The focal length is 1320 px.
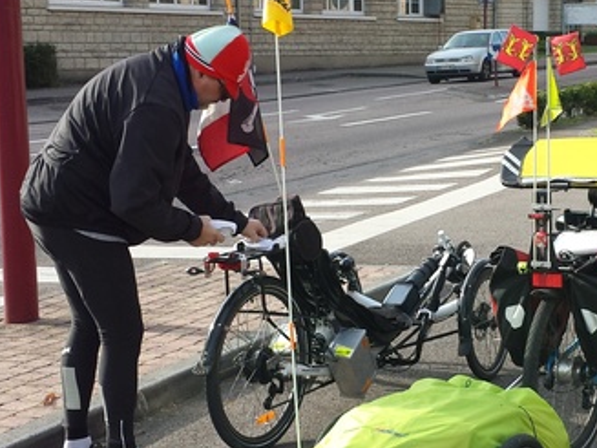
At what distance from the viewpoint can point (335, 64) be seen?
1800 inches

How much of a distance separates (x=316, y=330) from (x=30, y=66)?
27.6 metres

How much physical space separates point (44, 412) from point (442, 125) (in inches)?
739

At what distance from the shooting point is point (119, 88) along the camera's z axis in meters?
5.23

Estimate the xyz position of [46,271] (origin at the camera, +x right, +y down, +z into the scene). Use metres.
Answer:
(-1.90, 0.36, 10.35)

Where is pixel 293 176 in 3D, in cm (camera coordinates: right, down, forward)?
(-6, -61, 1723)

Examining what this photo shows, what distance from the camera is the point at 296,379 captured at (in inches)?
229

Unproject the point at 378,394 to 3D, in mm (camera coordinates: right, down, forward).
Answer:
(400, 849, 6590)

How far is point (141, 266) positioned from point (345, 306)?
15.6ft

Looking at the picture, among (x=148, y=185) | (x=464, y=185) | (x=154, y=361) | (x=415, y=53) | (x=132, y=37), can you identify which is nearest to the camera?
(x=148, y=185)

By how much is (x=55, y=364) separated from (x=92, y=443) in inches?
58.7

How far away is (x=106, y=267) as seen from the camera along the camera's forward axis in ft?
17.5

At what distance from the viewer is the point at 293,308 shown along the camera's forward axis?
577cm

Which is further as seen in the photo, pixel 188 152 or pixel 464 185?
pixel 464 185

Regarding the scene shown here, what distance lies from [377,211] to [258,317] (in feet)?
24.5

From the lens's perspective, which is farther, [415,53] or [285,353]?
[415,53]

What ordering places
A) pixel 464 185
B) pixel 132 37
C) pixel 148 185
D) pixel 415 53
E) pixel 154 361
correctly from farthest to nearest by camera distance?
pixel 415 53 → pixel 132 37 → pixel 464 185 → pixel 154 361 → pixel 148 185

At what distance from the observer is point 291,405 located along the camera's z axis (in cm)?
605

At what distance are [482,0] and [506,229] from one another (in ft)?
137

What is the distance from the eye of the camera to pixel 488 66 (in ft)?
121

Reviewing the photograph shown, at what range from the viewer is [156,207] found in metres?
5.09

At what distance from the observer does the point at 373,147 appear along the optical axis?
67.7 ft

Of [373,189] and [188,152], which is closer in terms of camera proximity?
[188,152]
